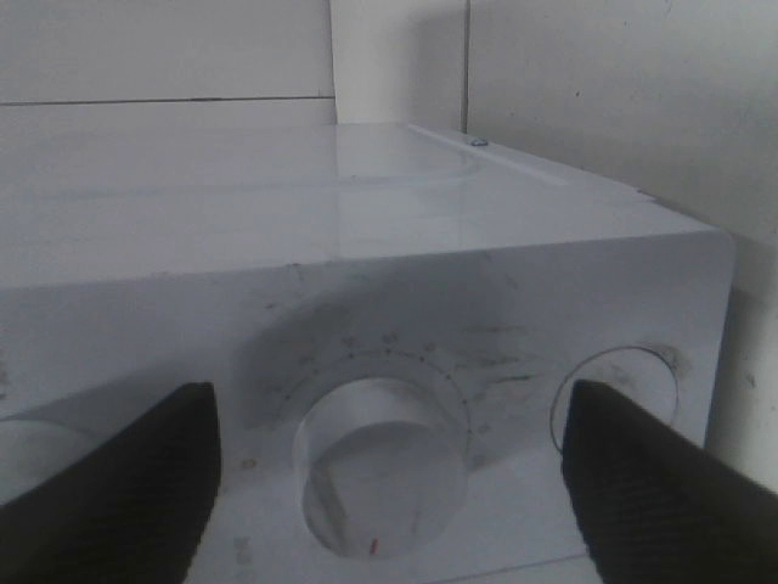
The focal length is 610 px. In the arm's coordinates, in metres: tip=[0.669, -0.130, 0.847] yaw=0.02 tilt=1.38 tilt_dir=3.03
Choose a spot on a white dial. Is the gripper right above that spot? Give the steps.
White dial: pixel (382, 455)
Spot straight below the gripper: (389, 426)
Error right in the picture: about -0.003 m
Error up in the picture: about -0.009 m
Picture right, in the arm's axes = (cos(yaw), sin(yaw)) = (cos(0.02), sin(0.02)) = (1.000, 0.020)
Picture up, in the arm's axes = (-sin(yaw), cos(yaw)) = (-0.020, 1.000)
Move = error right * picture right + error up * picture up = -0.003 * (1.000, 0.020) + (-0.009) * (-0.020, 1.000) = (-0.003, -0.009) m
New position = tip + move = (0.669, -0.130) + (-0.003, -0.009) = (0.666, -0.139) m
Length of the move = sqrt((-0.003)^2 + (-0.009)^2) = 0.009 m
Lined up (within 0.02 m)? 0.009 < 0.02, so yes
